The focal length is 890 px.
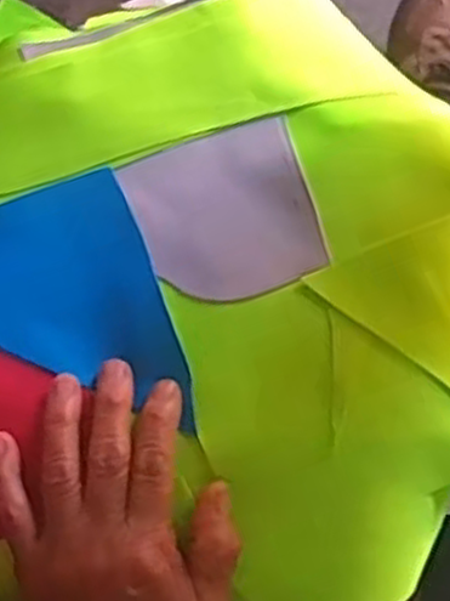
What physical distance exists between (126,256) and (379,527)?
0.594ft

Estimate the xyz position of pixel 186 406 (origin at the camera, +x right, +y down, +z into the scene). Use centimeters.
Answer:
(-1.9, 5.1, 42.5)

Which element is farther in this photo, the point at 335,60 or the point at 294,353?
the point at 335,60

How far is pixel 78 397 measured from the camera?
419 millimetres

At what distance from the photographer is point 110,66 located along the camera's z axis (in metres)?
0.47

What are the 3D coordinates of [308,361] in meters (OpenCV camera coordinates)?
(0.040, 0.029, 0.434)

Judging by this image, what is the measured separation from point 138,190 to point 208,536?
0.17m

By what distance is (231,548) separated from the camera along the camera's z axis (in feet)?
1.34

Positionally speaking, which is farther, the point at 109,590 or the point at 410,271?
the point at 410,271

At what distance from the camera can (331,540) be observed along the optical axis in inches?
16.79

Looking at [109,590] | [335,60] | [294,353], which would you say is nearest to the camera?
[109,590]

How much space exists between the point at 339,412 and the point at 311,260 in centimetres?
7.6

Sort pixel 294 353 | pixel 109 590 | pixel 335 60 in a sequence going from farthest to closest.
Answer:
pixel 335 60 > pixel 294 353 > pixel 109 590

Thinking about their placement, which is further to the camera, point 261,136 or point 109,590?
point 261,136

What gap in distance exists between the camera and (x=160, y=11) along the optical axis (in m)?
0.50

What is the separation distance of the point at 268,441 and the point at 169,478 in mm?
52

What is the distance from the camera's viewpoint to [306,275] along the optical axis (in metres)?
0.44

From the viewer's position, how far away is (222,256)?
1.455 ft

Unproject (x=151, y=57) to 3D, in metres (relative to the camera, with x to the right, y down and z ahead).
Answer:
(-0.040, -0.129, 0.476)

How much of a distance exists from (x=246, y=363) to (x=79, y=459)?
0.09 meters

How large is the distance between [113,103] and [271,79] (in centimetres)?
8.4

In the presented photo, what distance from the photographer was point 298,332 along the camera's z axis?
436 mm

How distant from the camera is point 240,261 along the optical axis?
0.44m
